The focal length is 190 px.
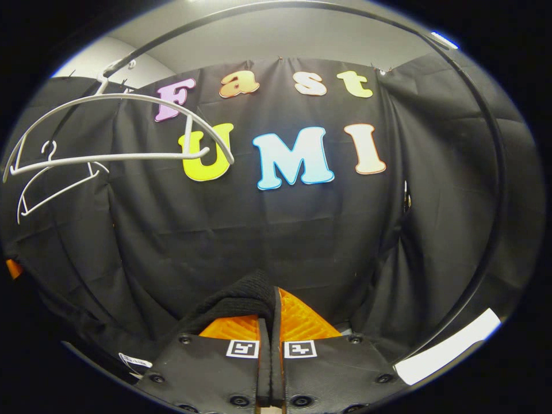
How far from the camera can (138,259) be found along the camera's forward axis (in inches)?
28.76

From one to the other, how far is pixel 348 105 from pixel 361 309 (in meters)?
1.409

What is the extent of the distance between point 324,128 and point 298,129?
13.4 cm

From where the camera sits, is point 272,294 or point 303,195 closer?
point 272,294

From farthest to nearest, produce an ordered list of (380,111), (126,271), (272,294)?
(380,111), (126,271), (272,294)

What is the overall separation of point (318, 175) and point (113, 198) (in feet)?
3.564

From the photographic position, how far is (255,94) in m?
0.843

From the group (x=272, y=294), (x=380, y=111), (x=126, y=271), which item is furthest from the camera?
(x=380, y=111)

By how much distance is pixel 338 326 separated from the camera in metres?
0.987

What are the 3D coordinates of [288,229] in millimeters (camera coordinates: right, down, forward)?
(55, 114, 811)

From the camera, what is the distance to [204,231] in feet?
2.661

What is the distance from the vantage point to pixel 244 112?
84.0cm

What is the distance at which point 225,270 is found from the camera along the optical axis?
811 millimetres

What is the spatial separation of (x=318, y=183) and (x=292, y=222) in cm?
23.3

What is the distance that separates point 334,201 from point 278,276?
47.1 cm

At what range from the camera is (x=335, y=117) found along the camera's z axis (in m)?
0.819

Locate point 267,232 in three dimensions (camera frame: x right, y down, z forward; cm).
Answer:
(-3.7, 12.6, 81.3)

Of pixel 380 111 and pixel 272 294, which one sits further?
pixel 380 111

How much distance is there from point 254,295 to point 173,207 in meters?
0.845

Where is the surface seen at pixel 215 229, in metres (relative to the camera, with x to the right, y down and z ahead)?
(-0.278, 0.119, 0.815)

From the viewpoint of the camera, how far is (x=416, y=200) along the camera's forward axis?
69.4 cm

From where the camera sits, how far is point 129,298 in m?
0.637
